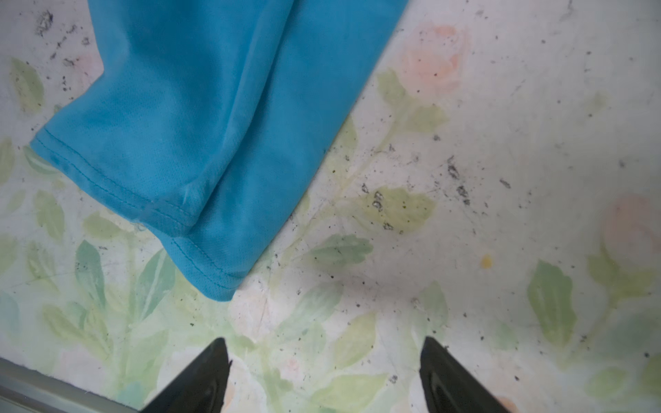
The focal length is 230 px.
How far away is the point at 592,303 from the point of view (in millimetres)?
146

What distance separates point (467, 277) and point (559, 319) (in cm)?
6.2

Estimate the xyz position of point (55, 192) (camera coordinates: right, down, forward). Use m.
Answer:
(-0.203, -0.019, 0.175)

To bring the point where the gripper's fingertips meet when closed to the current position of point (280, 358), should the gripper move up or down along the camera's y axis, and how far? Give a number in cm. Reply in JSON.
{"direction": "down", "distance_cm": 4.3}

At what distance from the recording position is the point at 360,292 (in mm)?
158

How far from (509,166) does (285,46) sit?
0.161 meters

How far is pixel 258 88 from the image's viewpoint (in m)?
0.143

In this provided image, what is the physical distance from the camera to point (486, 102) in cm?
14.9

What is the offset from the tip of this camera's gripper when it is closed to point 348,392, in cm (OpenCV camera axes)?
(1.8, 6.2, 6.6)

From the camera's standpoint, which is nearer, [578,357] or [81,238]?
[578,357]

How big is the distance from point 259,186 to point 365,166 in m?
0.072

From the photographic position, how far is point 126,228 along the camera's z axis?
0.171 m

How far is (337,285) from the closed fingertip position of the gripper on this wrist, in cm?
6.6

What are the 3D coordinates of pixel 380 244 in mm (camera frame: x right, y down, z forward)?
(38, 17, 156)

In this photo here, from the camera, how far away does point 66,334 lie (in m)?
0.177

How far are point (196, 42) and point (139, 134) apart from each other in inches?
2.59

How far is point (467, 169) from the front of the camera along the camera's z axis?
15.1 cm

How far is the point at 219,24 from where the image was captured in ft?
0.495

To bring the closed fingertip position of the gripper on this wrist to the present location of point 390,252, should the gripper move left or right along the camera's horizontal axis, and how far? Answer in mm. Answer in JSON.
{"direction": "right", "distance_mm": 46}

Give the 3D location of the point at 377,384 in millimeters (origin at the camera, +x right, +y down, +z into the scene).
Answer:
(36, 106, 158)

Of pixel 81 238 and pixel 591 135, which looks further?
pixel 81 238

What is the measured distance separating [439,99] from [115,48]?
0.665 feet

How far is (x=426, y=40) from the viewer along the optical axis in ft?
0.497

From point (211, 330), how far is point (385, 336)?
0.124 m

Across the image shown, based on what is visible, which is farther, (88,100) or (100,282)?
(100,282)
